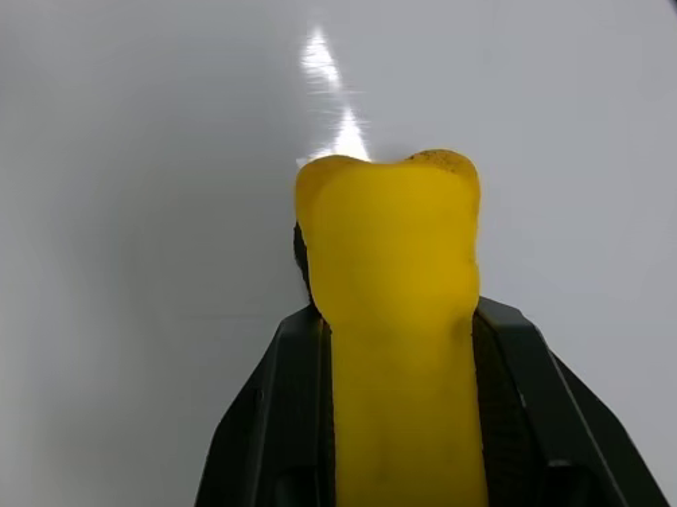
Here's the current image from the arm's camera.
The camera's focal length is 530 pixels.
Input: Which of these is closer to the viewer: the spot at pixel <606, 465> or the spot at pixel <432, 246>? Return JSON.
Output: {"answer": "spot at pixel <606, 465>"}
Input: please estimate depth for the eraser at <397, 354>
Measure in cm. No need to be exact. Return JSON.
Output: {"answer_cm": 8}
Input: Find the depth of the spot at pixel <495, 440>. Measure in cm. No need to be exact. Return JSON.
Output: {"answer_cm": 7}
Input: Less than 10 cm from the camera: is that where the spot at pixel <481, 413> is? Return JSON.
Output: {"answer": true}
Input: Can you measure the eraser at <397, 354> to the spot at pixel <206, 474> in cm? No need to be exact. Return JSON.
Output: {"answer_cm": 3}
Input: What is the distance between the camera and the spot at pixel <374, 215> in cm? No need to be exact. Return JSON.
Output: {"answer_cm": 9}
